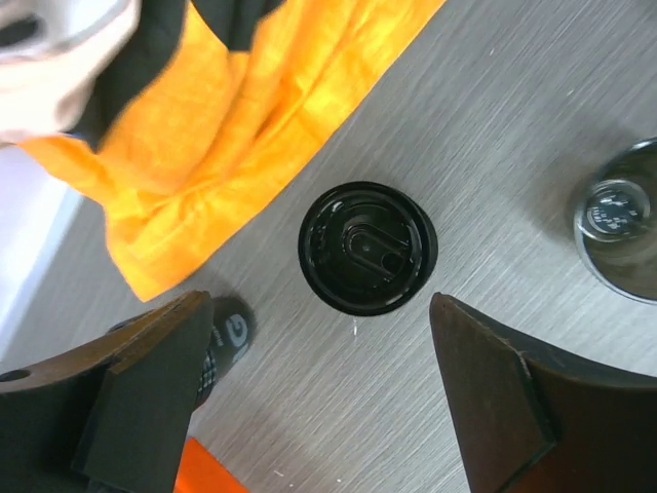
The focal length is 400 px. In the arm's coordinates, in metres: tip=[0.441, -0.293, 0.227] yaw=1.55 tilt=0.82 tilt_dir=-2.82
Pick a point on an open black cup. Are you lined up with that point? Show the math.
Open black cup: pixel (621, 221)
Spot straight below the gripper: (387, 253)
Error right in the image: about 0.156 m
Error up in the image: about 0.021 m
Image right, in the arm's axes = (cos(yaw), sin(yaw)) = (cos(1.55), sin(1.55)) = (0.021, 1.000)
Image up, in the arm's axes = (-sin(yaw), cos(yaw)) = (-1.000, 0.021)
Move = error right * image right + error up * image up = 0.156 * (0.021, 1.000) + 0.021 * (-1.000, 0.021) = (-0.018, 0.156) m
Target = tip + move = (0.441, -0.293) + (-0.018, 0.156) = (0.423, -0.137) m
Distance to move = sqrt((-0.018)^2 + 0.156^2) = 0.157 m
Lined up (within 0.02 m)? 0.157 >= 0.02, so no
